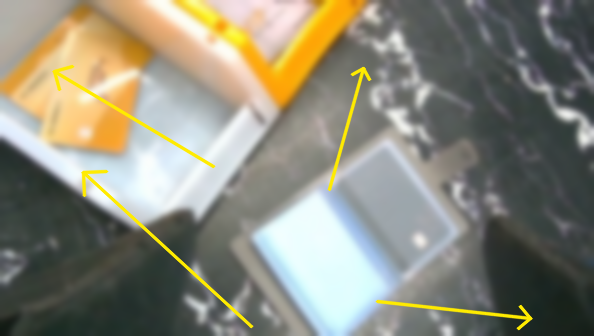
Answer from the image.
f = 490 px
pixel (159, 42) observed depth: 346 millimeters.
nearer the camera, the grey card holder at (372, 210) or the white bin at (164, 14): The white bin.
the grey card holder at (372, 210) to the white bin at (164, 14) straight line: 196 millimeters.
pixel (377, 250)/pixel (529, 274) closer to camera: Pixel (529, 274).
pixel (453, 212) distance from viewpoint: 380 millimeters.
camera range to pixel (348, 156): 379 millimeters.
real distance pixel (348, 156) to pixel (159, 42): 160 millimeters.
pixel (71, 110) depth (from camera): 344 millimeters.
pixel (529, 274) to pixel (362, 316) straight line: 246 millimeters.
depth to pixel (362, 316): 341 millimeters.
